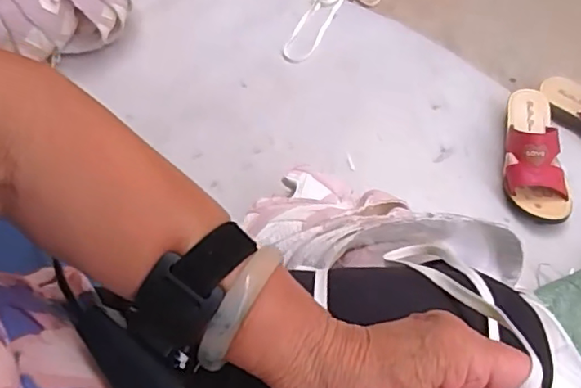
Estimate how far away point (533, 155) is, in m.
0.805
